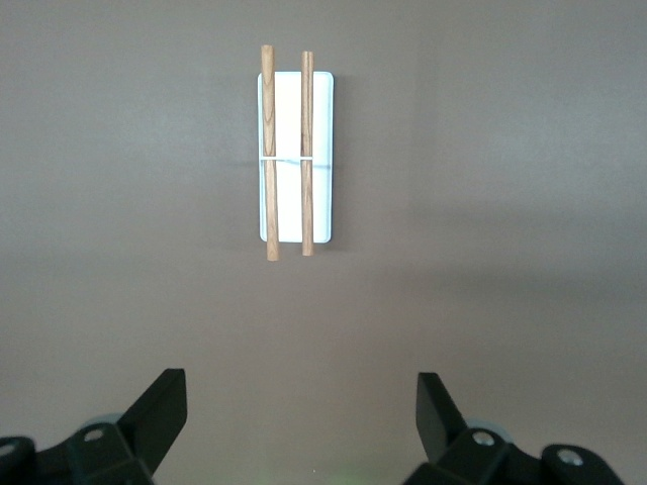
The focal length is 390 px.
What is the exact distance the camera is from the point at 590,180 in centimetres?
55.5

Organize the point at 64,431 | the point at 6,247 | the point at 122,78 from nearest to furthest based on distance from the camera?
the point at 122,78 < the point at 6,247 < the point at 64,431

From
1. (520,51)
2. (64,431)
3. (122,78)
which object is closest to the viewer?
(520,51)

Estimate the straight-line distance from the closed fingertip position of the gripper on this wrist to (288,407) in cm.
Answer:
52.8

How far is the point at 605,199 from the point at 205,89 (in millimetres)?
596

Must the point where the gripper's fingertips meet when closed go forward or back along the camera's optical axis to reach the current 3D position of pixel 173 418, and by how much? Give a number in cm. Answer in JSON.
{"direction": "back", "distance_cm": 2.4}

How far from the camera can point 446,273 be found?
1.938ft

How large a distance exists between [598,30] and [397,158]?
310 millimetres

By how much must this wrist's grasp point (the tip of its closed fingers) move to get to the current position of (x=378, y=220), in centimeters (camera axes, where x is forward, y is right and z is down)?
(41.8, 8.7, -10.1)

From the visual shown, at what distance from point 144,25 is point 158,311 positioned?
424 mm

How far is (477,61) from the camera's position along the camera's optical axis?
21.04 inches

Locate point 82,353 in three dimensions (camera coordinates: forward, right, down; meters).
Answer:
(0.648, -0.408, 0.178)

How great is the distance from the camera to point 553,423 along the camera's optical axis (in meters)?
0.627

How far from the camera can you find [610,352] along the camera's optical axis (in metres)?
0.599

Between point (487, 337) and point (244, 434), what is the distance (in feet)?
1.420

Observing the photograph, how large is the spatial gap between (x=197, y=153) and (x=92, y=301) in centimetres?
30.0

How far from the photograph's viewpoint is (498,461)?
96mm

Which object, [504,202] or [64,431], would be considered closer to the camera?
[504,202]

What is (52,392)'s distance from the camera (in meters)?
0.665

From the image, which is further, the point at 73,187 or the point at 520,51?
the point at 73,187

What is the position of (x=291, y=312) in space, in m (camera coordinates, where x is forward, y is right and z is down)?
(0.616, -0.055, 0.104)

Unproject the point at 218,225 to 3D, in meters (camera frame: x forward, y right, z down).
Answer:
(0.596, -0.164, -0.032)

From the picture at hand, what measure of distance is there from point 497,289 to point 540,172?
0.593 feet

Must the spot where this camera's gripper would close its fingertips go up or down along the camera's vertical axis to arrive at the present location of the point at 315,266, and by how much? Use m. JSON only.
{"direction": "up", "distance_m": 0.033}

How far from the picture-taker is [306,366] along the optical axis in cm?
63.2

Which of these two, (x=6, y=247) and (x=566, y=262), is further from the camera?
(x=6, y=247)

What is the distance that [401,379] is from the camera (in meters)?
0.627
